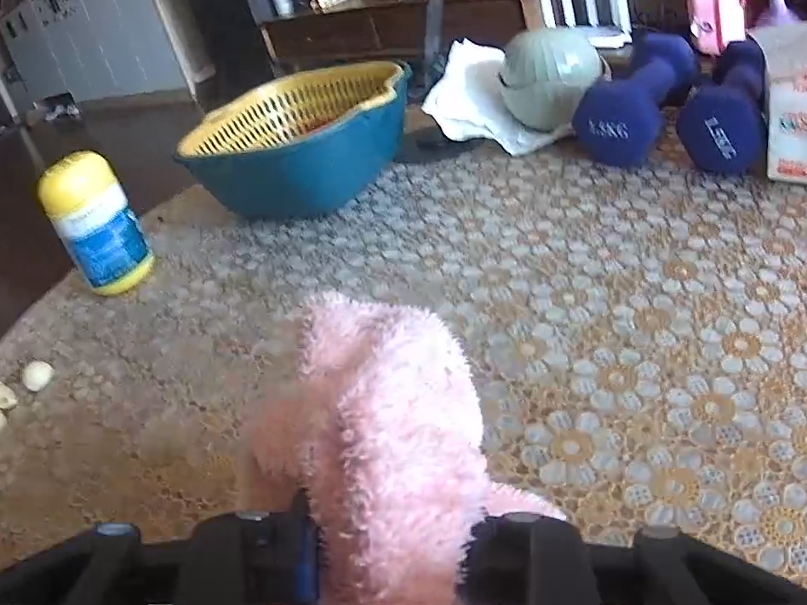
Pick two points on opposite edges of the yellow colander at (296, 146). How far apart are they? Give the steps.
Actual size: about 17.2 cm
Endpoints: (185, 166), (402, 128)
Size in the image = sqrt((402 - 185)^2 + (166 - 128)^2) = 220 px
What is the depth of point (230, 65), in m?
2.60
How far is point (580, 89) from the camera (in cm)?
44.8
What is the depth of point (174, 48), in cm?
278.2
